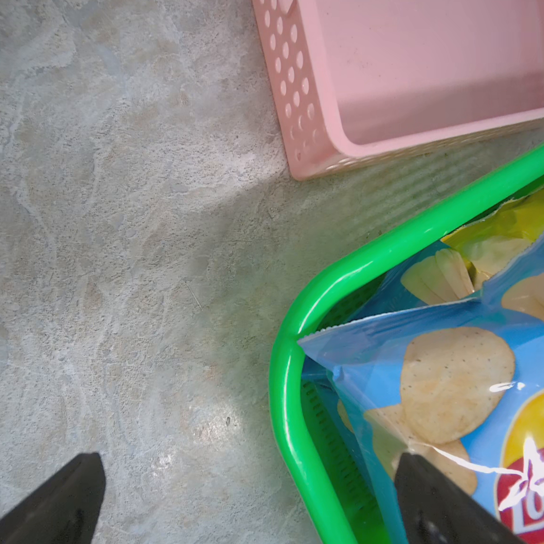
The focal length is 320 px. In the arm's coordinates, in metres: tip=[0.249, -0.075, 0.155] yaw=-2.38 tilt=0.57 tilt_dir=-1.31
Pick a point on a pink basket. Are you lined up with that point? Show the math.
Pink basket: at (407, 70)
Spot straight below the gripper: (194, 359)
Offset right in the picture: about 0.180 m
Offset up in the picture: about 0.226 m
Picture right, in the arm's axes = (cos(yaw), sin(yaw)) = (cos(-2.38), sin(-2.38)) = (-0.724, -0.690)
Picture up, in the arm's axes = (-sin(yaw), cos(yaw)) = (0.690, -0.724)
Move = offset right * picture right + offset up * picture up = 0.180 * (-0.724, -0.690) + 0.226 * (0.690, -0.724) = (0.026, -0.288) m
Target = tip + move = (0.249, -0.075) + (0.026, -0.288) = (0.275, -0.363) m
Length of the move = sqrt(0.026^2 + (-0.288)^2) = 0.289 m
Lined up (within 0.02 m)? 0.289 >= 0.02, so no
